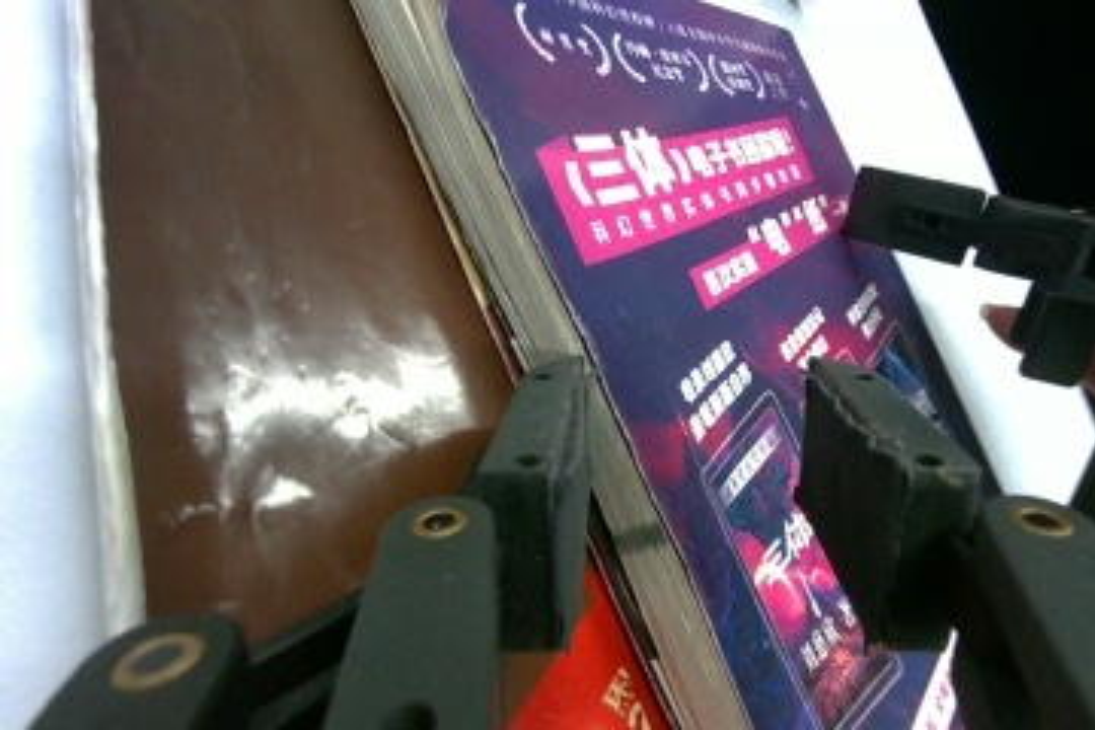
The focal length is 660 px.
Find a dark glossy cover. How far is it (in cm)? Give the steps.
Location: (290, 287)
Endpoints: (114, 327), (464, 280)
Size in the image = √((464 - 114)² + (327 - 280)²) = 353 px
Physical size ≈ 5.2 cm
Depth = focal length · physical size / size in the image = 660 · 5.2 / 353 = 9.7 cm
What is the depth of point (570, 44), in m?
0.158
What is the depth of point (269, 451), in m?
0.089
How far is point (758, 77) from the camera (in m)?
0.231
